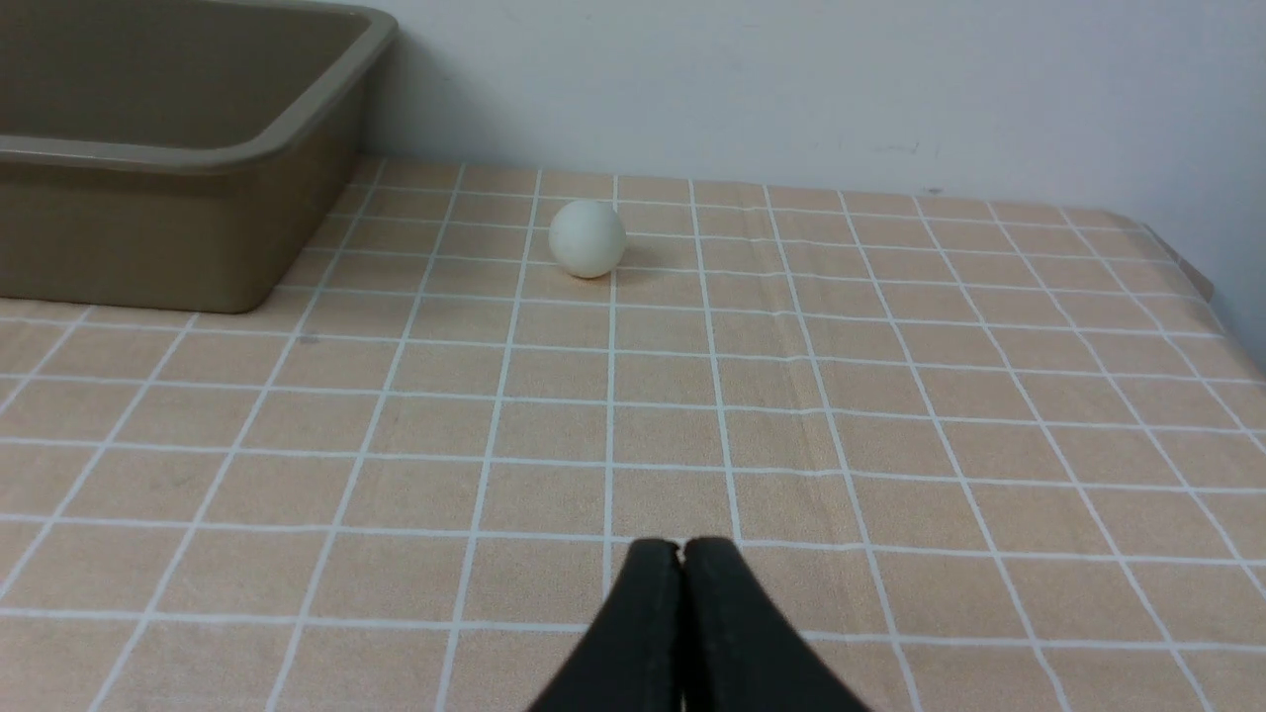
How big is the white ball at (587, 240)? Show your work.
Physical span: about 4.0 cm
Opposite edges: (569, 203), (604, 273)
Span in the image = sqrt((604 - 569)^2 + (273 - 203)^2) = 78 px
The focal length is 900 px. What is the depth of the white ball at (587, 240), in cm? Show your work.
Depth = focal length * physical span / span in the image = 900 * 4.0 / 78 = 46.2 cm
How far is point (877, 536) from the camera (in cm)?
33.9
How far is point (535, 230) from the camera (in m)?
0.51
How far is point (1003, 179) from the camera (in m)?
0.59
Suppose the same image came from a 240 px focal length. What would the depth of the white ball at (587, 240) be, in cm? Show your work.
Depth = focal length * physical span / span in the image = 240 * 4.0 / 78 = 12.3 cm
